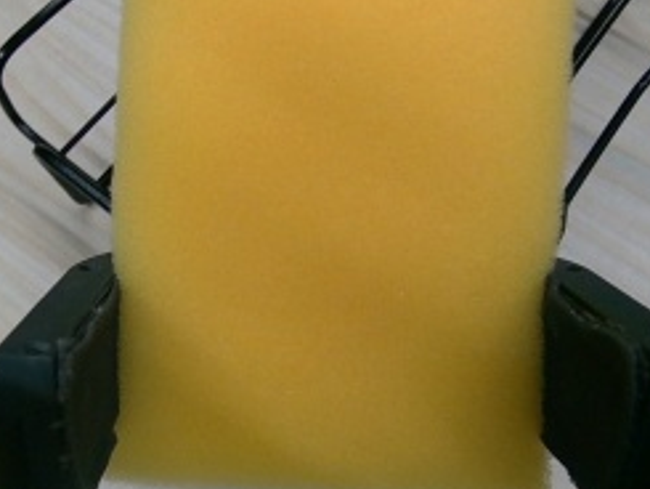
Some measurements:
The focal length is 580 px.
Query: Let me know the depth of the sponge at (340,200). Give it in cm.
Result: The depth is 8.9cm.
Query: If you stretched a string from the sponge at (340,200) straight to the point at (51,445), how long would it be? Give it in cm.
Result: Somewhere around 5.2cm.
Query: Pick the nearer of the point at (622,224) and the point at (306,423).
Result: That's the point at (306,423).
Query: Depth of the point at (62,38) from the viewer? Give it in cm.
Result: Its depth is about 21.7cm.
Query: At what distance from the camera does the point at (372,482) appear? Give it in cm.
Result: Maybe 9.2cm.
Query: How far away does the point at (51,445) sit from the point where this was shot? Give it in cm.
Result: The camera is 6.6cm from the point at (51,445).
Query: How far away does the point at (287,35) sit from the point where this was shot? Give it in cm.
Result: 8.8cm, roughly.
